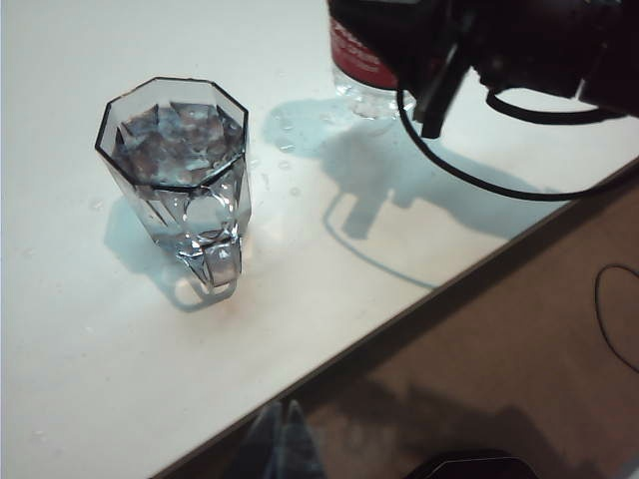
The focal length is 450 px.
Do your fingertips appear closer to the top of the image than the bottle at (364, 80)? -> No.
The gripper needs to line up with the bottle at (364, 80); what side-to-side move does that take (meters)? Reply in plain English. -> The off-center distance of the bottle at (364, 80) from the gripper centerline is 0.03m right.
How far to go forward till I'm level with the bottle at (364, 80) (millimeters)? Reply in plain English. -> The gripper's remaining advance to be level with the bottle at (364, 80) is 271mm.
